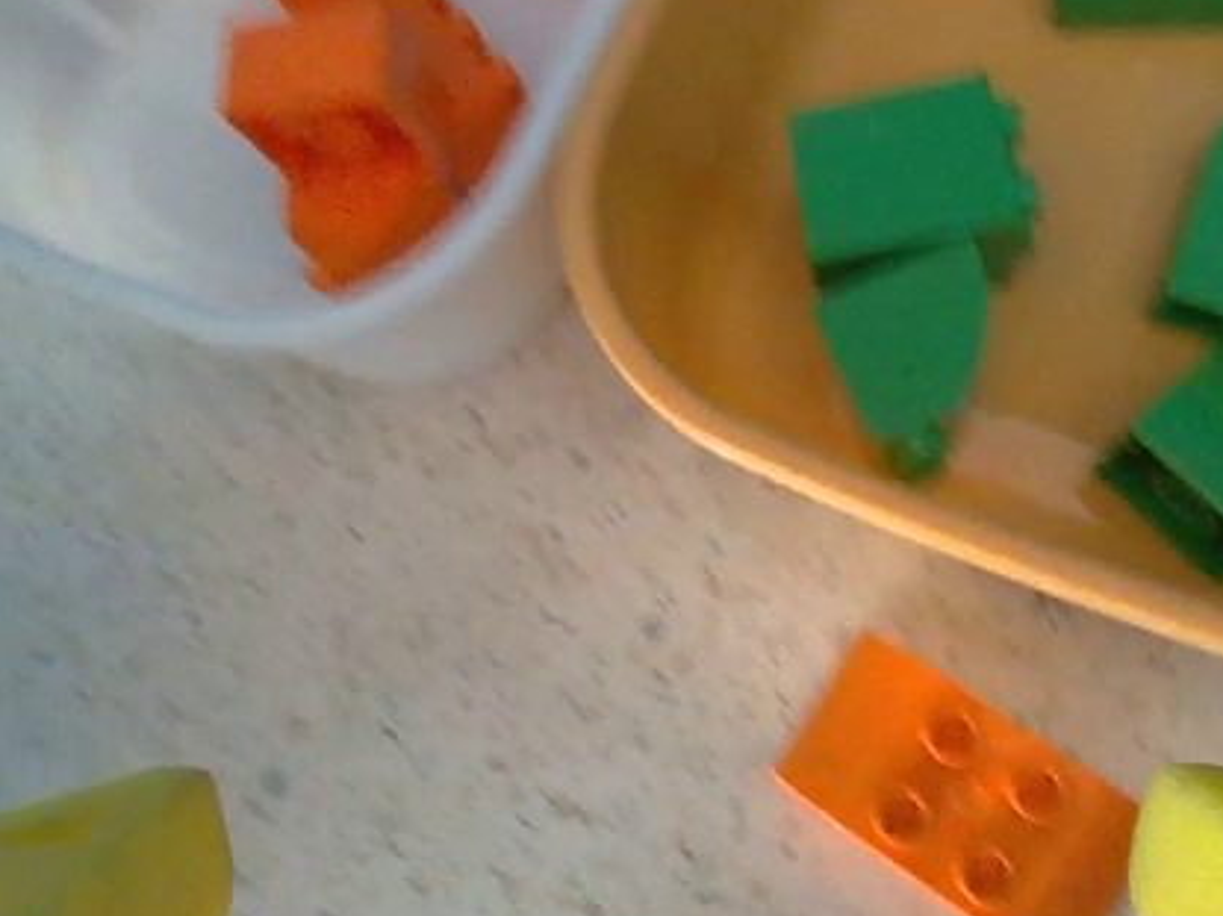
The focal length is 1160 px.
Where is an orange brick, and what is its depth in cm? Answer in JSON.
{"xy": [968, 799], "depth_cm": 19.2}
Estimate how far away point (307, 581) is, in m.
0.249
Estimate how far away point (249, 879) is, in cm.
23.3
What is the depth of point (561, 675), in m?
0.233
